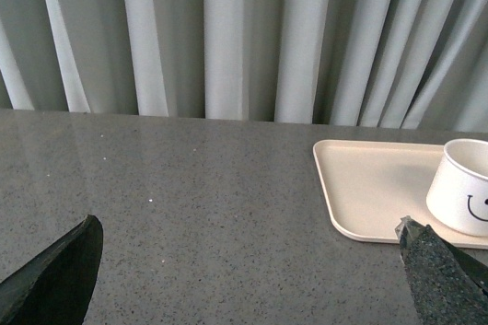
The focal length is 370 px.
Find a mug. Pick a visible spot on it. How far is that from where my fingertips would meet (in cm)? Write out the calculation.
Where the fingertips would meet: at (246, 230), depth ≈ 10.2 cm
Mug: at (472, 189), depth ≈ 38.8 cm
Ahead = object depth - fingertip depth = 38.8 - 10.2 = 28.6 cm
Right of the fingertips ≈ 26.6 cm
Down from the fingertips ≈ 1.7 cm
Total distance = sqrt(ahead^2 + right^2 + down^2) = sqrt(28.6^2 + 26.6^2 + 1.7^2) = 39.1 cm
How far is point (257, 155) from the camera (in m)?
0.589
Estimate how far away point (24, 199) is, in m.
0.488
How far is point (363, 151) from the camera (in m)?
0.599
